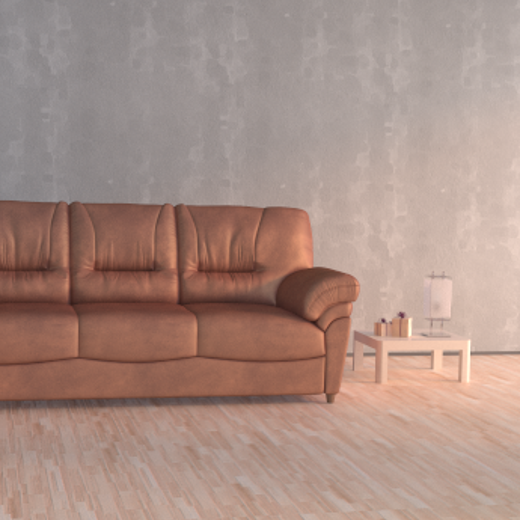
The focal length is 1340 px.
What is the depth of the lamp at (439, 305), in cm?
771.5
